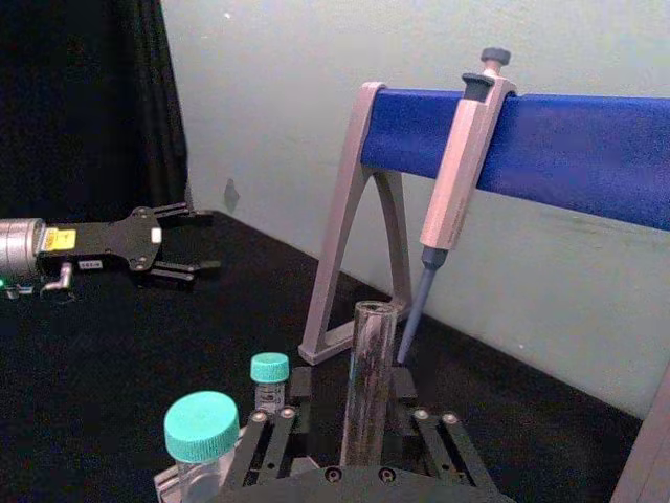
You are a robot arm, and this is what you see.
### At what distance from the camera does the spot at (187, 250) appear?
706 mm or so.

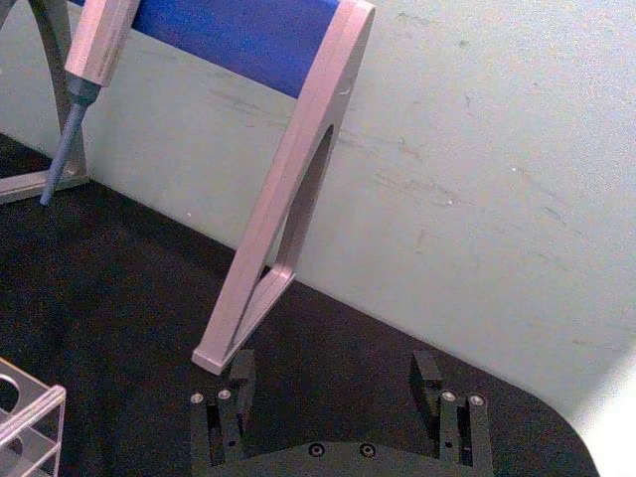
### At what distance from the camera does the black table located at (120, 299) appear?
332 mm or so.

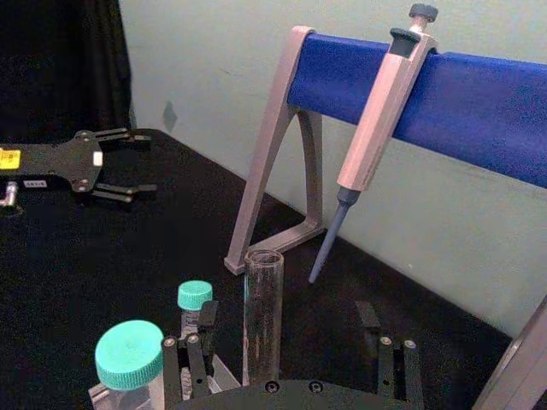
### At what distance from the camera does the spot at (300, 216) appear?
541 mm or so.

